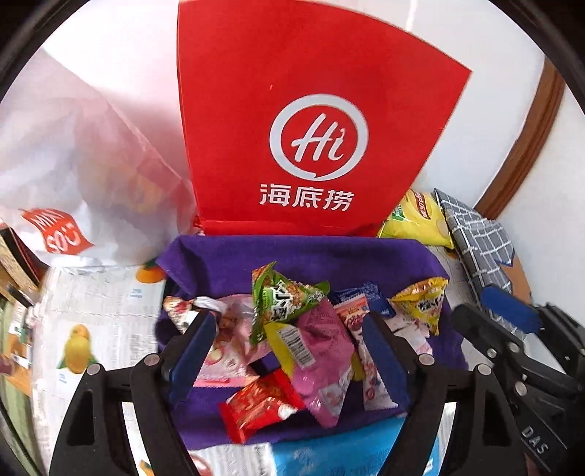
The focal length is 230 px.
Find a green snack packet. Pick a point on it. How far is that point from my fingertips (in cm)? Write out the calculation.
Where the fingertips would meet: at (288, 313), depth ≈ 13.1 cm
Green snack packet: at (281, 300), depth ≈ 18.1 cm
Forward = object depth − fingertip depth = 18.1 − 13.1 = 5.0 cm
Right of the fingertips ≈ -0.6 cm
Down from the fingertips ≈ 0.2 cm
Distance = √(forward² + right² + down²) = √(5.0² + (-0.6)² + 0.2²) = 5.0 cm
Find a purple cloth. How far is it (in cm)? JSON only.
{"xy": [214, 266], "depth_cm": 25.3}
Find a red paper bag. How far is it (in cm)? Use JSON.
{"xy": [315, 111], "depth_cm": 14.6}
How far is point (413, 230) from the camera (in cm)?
30.1
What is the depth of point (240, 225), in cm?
24.7
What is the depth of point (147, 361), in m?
0.066
